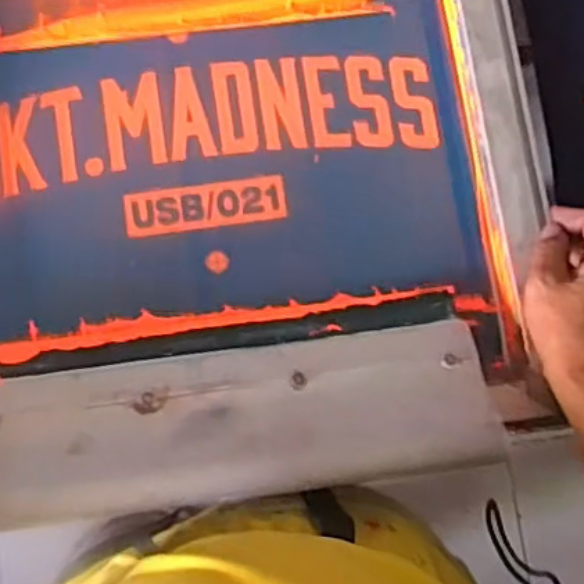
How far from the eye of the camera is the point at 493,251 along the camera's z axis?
1.946ft

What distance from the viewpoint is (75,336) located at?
548mm

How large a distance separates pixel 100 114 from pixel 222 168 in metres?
0.10

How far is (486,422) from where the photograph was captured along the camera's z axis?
532 mm

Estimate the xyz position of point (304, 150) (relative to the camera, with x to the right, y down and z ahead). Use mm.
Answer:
(8, -105, 590)

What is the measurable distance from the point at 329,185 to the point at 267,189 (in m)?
0.05

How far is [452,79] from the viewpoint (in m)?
0.60

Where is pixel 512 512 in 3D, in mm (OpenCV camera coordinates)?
(353, 359, 1352)

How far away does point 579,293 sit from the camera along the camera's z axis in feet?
1.69

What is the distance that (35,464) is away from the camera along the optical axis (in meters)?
0.49

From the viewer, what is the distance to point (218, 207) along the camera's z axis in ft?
1.89

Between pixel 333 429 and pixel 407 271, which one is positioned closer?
pixel 333 429

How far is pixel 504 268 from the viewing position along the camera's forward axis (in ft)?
1.93

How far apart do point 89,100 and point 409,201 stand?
9.84 inches

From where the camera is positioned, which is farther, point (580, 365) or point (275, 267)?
point (275, 267)

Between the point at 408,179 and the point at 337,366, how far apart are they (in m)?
0.15

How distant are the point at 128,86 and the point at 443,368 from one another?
0.995ft

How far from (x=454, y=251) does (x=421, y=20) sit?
0.583 ft

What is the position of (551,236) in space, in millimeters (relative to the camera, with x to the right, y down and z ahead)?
(175, -38, 569)

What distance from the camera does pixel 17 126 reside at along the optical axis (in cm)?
56.6

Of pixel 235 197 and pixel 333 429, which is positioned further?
pixel 235 197
